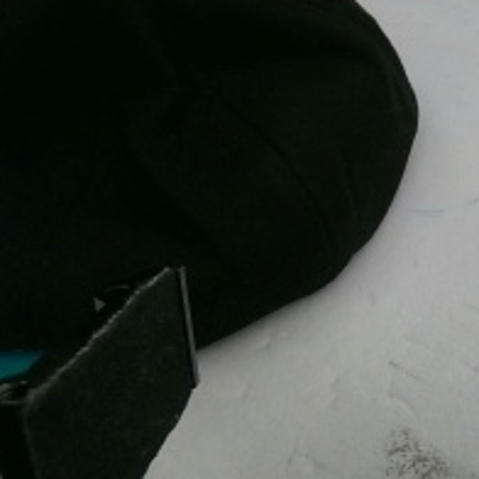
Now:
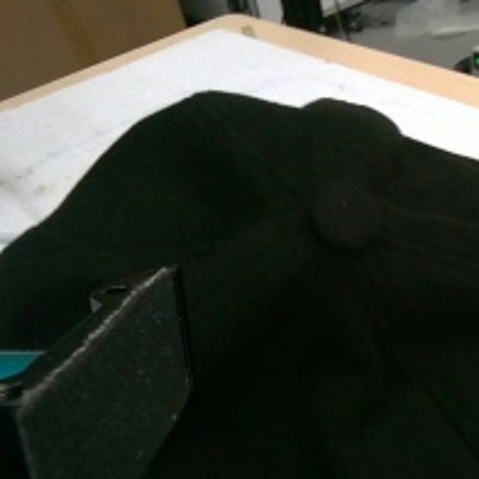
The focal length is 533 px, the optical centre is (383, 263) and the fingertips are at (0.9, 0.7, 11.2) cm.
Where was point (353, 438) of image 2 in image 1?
[157, 137]
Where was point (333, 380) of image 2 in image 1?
[136, 94]
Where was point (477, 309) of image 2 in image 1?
[265, 31]
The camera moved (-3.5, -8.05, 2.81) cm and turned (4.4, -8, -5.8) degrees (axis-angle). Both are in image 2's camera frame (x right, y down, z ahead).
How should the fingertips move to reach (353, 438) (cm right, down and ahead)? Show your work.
In image 1: (157, 137)
Lens distortion: small
With the camera's turn undone = (157, 137) rotated by (-4.4, 8, 5.8) degrees = (254, 167)
Disparity in y = 167 - 438 = -271 px
Pixels from centre = 167 - 263 = -96 px
Depth = (focal length * move down - pixels from centre * move ahead) / disparity = (533 * (-8.05) - (-96) * 2.81) / (-271) = (-4290.65 - (-269.76)) / (-271) = -4020.89 / (-271) = 14.8 cm
Right of the camera = (x - centre x) * depth / focal length = (353 - 383) * 14.8 / 533 = -0.8 cm
Down from the camera = (y - centre y) * depth / focal length = (438 - 263) * 14.8 / 533 = 4.9 cm
Offset = (right, down, depth) - fingertips = (-0.8, 4.9, 14.8) - (0.9, 0.7, 11.2) = (-1.7, 4.2, 3.6) cm
Between the fingers? no
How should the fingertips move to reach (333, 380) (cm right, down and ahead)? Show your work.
In image 1: (136, 94)
Lens distortion: small
With the camera's turn undone = (136, 94) rotated by (-4.4, 8, 5.8) degrees = (240, 127)
Disparity in y = 127 - 380 = -253 px
Pixels from centre = 127 - 263 = -136 px
Depth = (focal length * move down - pixels from centre * move ahead) / disparity = (533 * (-8.05) - (-136) * 2.81) / (-253) = (-4290.65 - (-382.16)) / (-253) = -3908.49 / (-253) = 15.4 cm
Right of the camera = (x - centre x) * depth / focal length = (333 - 383) * 15.4 / 533 = -1.4 cm
Down from the camera = (y - centre y) * depth / focal length = (380 - 263) * 15.4 / 533 = 3.4 cm
Offset = (right, down, depth) - fingertips = (-1.4, 3.4, 15.4) - (0.9, 0.7, 11.2) = (-2.3, 2.7, 4.2) cm
Between the fingers? no
